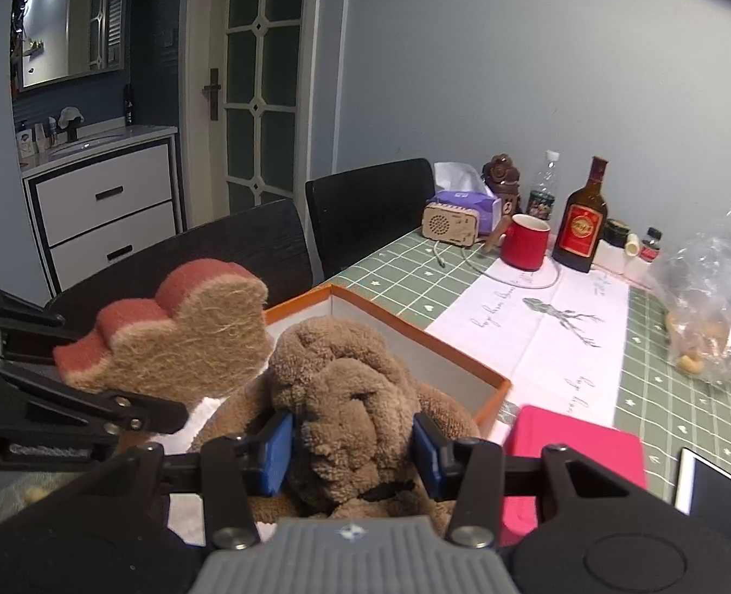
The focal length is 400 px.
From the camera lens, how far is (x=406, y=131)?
1104mm

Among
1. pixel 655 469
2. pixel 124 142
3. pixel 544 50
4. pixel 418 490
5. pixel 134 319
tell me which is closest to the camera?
pixel 418 490

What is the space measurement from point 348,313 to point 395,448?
0.30m

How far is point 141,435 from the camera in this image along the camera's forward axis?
158 millimetres

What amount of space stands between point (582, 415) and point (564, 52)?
830 millimetres

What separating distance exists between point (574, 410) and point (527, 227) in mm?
402

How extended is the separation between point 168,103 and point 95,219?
64.6cm

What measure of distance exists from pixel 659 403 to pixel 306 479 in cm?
58.0

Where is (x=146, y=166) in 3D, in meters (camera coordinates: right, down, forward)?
(-0.982, -0.609, 1.586)

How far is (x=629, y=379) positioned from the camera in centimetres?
51.3

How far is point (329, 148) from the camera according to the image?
1.28 meters

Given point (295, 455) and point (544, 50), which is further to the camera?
point (544, 50)

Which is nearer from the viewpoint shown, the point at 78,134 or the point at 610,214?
the point at 610,214

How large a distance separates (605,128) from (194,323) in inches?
38.73

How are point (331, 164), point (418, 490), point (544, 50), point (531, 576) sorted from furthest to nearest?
point (331, 164) > point (544, 50) > point (418, 490) > point (531, 576)

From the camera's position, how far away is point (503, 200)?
92.0 cm

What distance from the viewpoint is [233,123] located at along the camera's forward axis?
1627 millimetres

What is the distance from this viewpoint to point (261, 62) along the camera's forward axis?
1.40 metres

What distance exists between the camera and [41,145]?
1.42 m

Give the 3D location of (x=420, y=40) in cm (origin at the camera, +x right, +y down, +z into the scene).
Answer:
(15.4, -70.8, 95.3)

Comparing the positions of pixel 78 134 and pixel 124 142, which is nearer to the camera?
pixel 124 142

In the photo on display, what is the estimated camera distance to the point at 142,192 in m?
1.63

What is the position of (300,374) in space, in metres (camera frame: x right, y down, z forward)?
(-0.023, 0.027, 0.138)
